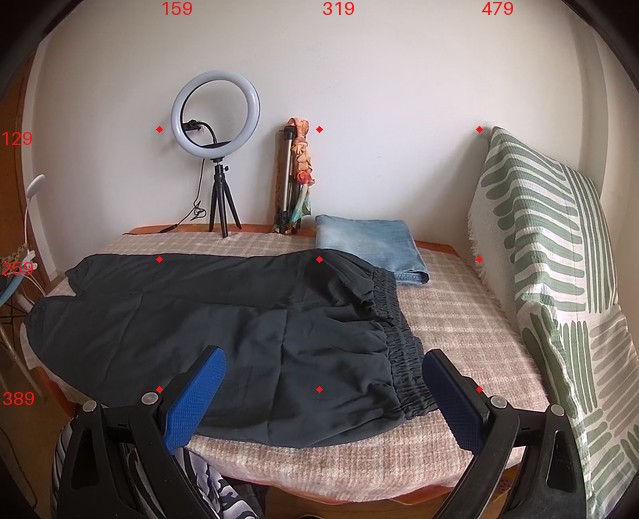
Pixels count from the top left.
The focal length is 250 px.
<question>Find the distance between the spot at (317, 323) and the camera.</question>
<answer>331 millimeters.</answer>
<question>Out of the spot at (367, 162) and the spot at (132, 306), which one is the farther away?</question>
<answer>The spot at (367, 162).</answer>
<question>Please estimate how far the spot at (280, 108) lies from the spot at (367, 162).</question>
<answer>285 millimeters.</answer>
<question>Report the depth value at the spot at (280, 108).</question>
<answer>551 millimeters.</answer>
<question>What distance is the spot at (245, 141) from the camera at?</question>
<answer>539 millimeters.</answer>
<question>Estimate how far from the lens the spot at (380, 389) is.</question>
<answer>273 millimeters.</answer>
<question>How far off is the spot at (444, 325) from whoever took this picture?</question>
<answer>392 millimeters.</answer>
